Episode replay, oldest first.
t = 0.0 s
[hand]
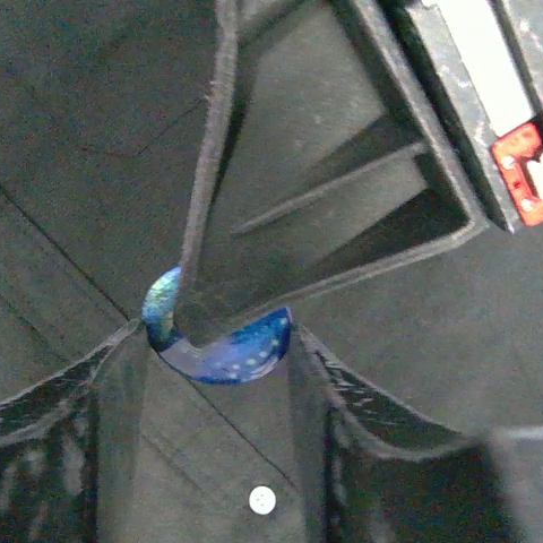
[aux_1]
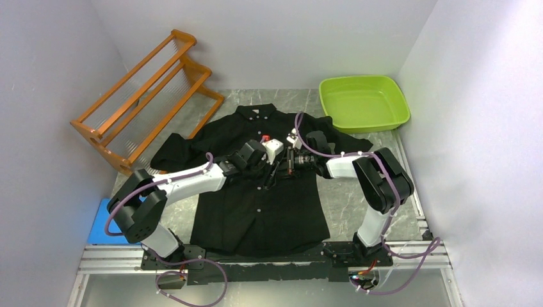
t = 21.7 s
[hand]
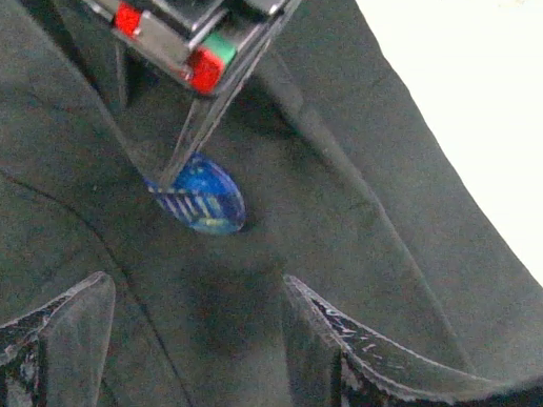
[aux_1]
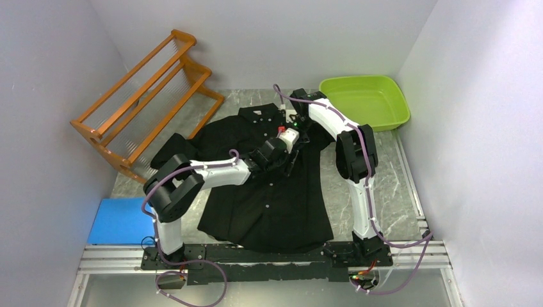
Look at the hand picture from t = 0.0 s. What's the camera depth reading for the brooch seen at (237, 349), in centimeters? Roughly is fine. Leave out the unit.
14
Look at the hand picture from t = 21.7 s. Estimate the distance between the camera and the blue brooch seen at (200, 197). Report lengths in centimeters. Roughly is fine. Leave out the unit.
17
